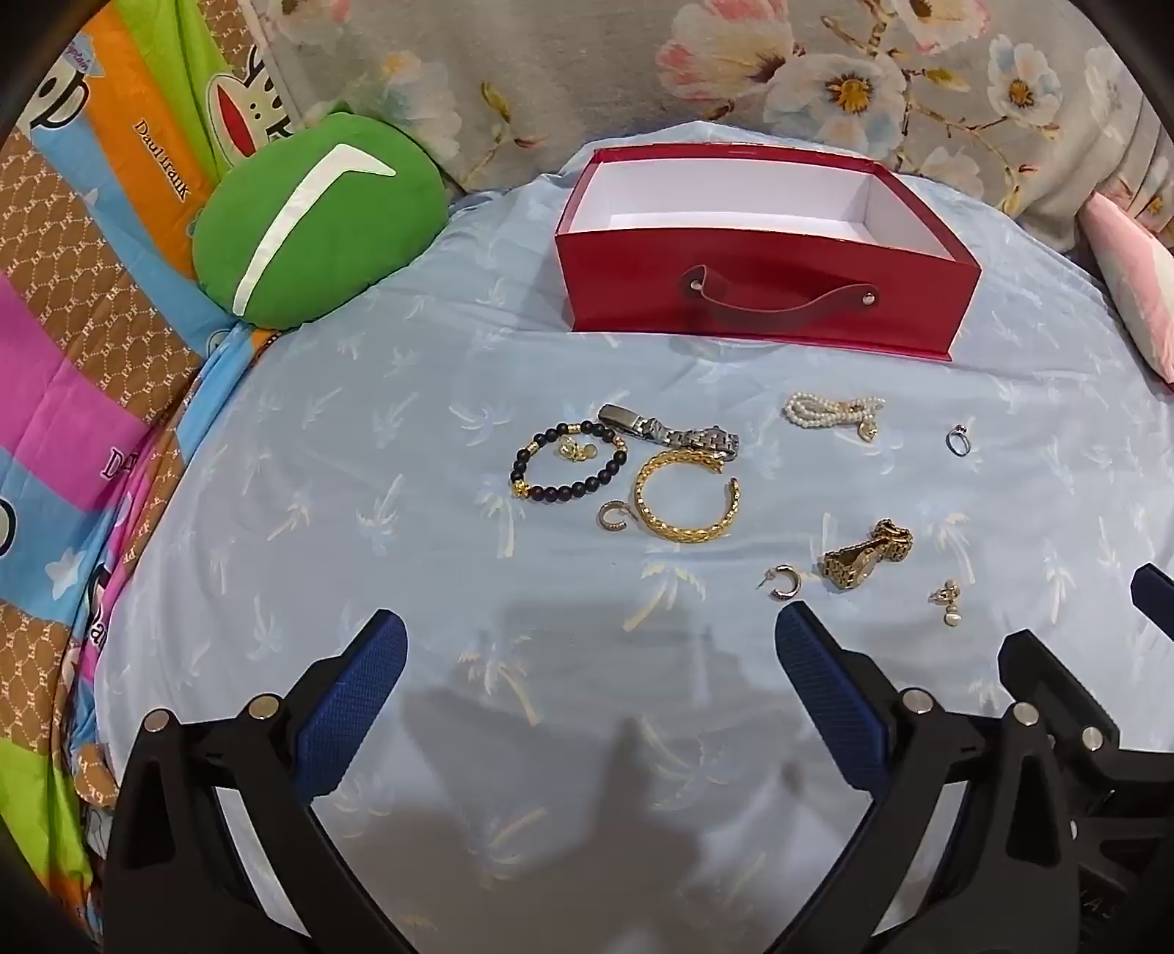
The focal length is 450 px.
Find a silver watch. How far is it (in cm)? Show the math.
Position in the image: (672, 434)
Edge pixels: (598, 415), (738, 447)
Span in pixels = sqrt((738 - 598)**2 + (447 - 415)**2) = 144 px
Actual span ~ 8.8 cm
Distance from the camera = focal length * actual span / span in pixels = 450 * 8.8 / 144 = 27.5 cm
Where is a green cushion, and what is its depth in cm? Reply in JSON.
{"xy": [316, 228], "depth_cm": 41.7}
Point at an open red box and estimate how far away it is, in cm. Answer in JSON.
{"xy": [764, 294], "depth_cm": 28.4}
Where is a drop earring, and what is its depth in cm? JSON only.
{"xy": [947, 599], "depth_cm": 17.8}
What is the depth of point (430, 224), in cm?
51.6
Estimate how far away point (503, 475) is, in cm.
27.4
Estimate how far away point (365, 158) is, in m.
0.430
